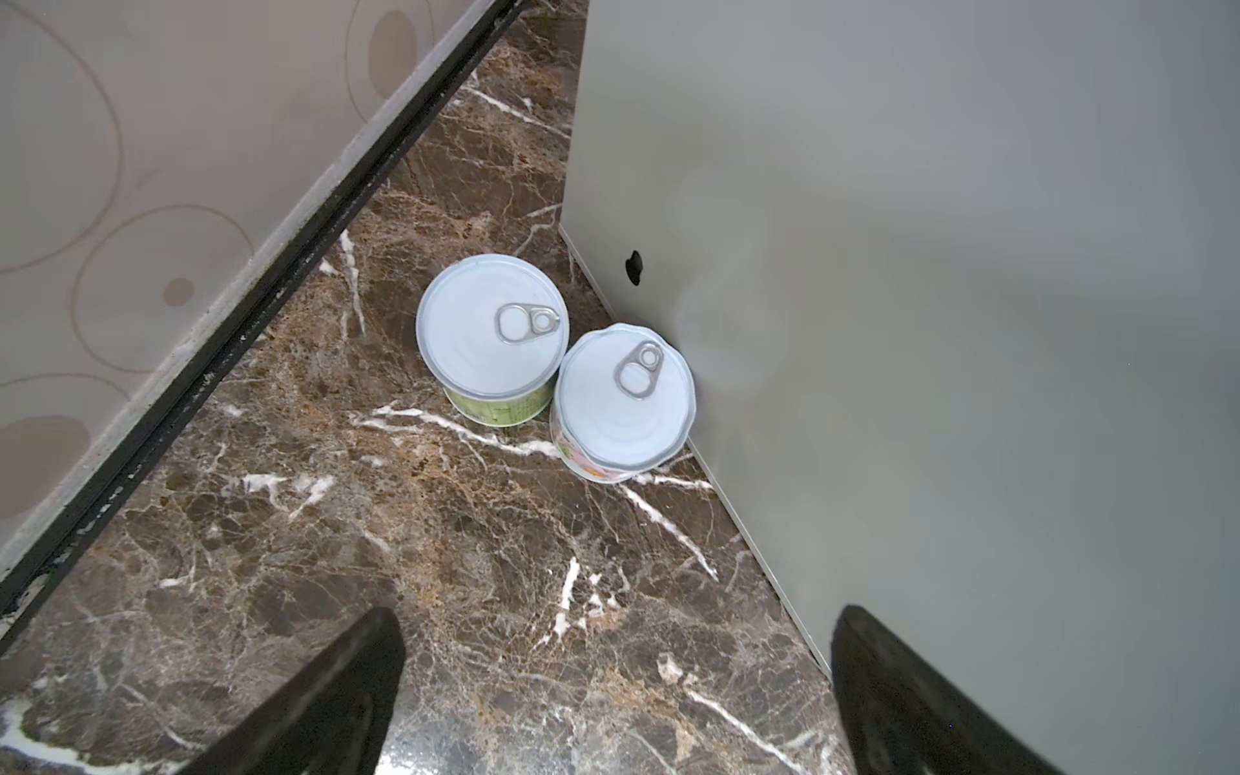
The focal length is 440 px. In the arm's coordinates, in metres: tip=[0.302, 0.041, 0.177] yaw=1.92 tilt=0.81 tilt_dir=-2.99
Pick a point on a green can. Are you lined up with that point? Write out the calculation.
Green can: pixel (493, 313)
Going straight down, the gripper lands at: (550, 579)
Error right in the image ≈ -0.040 m
Error up in the image ≈ 0.124 m
Image right, in the arm's axes = (cos(yaw), sin(yaw)) = (cos(1.92), sin(1.92)) = (-0.342, 0.940)
Image up, in the arm's axes = (-sin(yaw), cos(yaw)) = (-0.940, -0.342)
Move = error right × image right + error up × image up = -0.040 × (-0.342, 0.940) + 0.124 × (-0.940, -0.342) = (-0.103, -0.080) m
New position = tip + move = (0.302, 0.041) + (-0.103, -0.080) = (0.199, -0.039) m
Distance to move = √((-0.103)² + (-0.080)²) = 0.130 m
Lined up (within 0.02 m)? 0.130 ≥ 0.02, so no
